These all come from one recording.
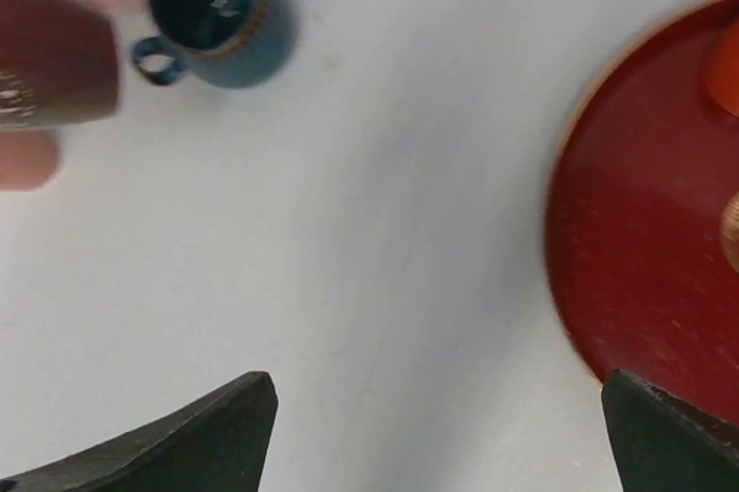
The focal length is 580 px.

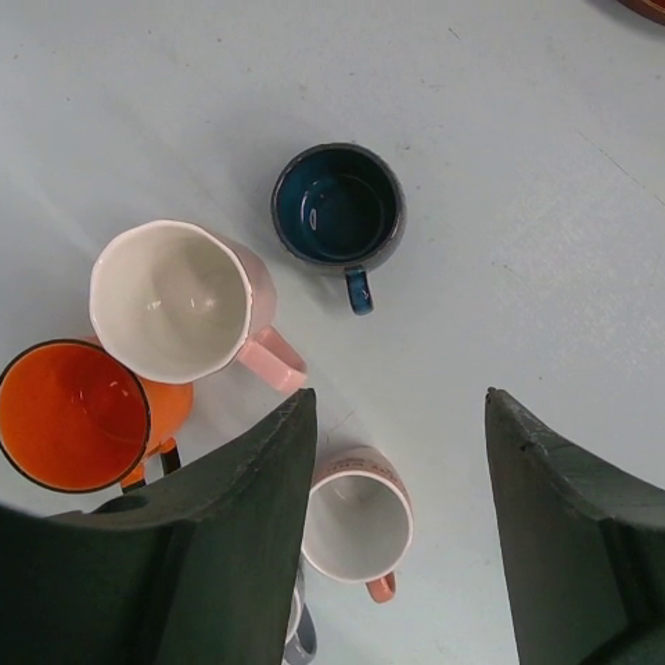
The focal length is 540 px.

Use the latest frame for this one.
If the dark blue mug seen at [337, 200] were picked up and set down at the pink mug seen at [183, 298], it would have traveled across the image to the left.
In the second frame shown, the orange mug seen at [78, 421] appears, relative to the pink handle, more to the left.
